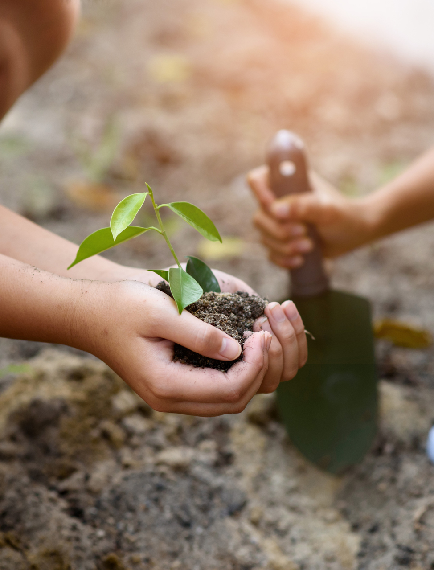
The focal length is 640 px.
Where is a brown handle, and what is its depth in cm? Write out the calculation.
Pixel: (296, 183)
Endpoints: (282, 130), (313, 295)
Size in the image = sqrt((313 - 282)**2 + (295 - 130)**2) = 168 px
Physical size ~ 14.4 cm
Distance from the camera = focal length * physical size / size in the image = 640 * 14.4 / 168 = 54.9 cm
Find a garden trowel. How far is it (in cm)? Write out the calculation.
Pixel: (333, 350)
Endpoints: (288, 130), (344, 467)
Size in the image = sqrt((344 - 288)**2 + (467 - 130)**2) = 342 px
Physical size ~ 30.2 cm
Distance from the camera = focal length * physical size / size in the image = 640 * 30.2 / 342 = 56.5 cm
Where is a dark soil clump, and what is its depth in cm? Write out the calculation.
Pixel: (223, 318)
Endpoints: (174, 359), (253, 296)
Size in the image = sqrt((253 - 174)**2 + (359 - 296)**2) = 101 px
Physical size ~ 6.2 cm
Distance from the camera = focal length * physical size / size in the image = 640 * 6.2 / 101 = 39.3 cm
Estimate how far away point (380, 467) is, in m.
0.542
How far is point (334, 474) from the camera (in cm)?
55.9
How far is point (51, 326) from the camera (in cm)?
39.5
